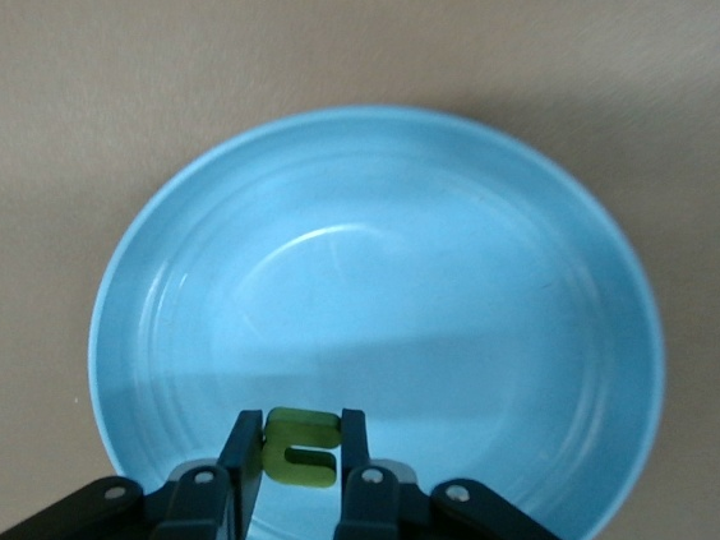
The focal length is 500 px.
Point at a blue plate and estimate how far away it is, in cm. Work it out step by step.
Position in the image: (391, 262)
Edge pixels: (105, 276), (661, 349)
Apparent size = √((661 − 105)² + (349 − 276)²) = 561 px
Real size ≈ 18.5 cm
Depth = focal length × real size / apparent size = 500 × 18.5 / 561 = 16.5 cm
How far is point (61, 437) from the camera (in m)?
0.218
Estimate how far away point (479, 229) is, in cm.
17.6
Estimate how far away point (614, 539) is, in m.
0.215
